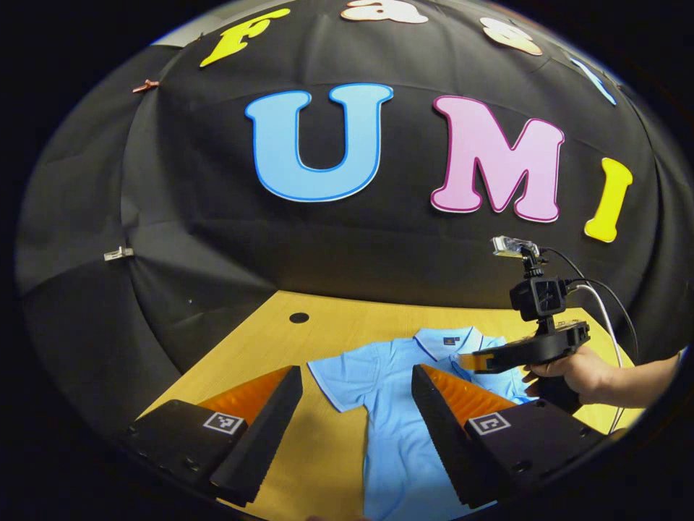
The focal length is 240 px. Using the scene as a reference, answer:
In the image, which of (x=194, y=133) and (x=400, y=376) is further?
(x=194, y=133)

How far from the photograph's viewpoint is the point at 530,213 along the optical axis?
411 millimetres

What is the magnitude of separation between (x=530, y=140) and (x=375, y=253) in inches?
19.86

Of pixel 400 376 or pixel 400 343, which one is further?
pixel 400 343

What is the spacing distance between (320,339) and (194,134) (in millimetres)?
718

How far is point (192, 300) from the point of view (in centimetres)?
59.8

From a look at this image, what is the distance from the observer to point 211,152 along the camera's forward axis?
478mm

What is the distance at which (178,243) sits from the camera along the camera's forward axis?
0.564 metres

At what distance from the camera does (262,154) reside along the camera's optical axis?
0.463 m

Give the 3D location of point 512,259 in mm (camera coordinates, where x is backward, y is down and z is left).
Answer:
(-480, -6, -413)

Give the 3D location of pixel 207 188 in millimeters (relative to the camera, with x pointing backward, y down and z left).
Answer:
(-527, -222, 384)

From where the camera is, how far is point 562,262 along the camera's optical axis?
0.443m

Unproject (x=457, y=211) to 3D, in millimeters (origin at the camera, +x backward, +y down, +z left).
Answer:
(-450, -120, -234)

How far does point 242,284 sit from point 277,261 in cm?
15.8

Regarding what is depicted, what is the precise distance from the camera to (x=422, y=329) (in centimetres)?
51.9

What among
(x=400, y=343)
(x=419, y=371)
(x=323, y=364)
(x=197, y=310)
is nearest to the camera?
(x=419, y=371)

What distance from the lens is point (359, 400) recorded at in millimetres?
325

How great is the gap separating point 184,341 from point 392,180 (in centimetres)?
75.9

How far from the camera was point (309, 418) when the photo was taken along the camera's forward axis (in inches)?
11.25

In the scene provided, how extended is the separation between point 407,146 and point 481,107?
217mm

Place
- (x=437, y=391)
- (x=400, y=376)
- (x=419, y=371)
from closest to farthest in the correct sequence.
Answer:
(x=437, y=391)
(x=419, y=371)
(x=400, y=376)

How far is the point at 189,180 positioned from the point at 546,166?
937 millimetres
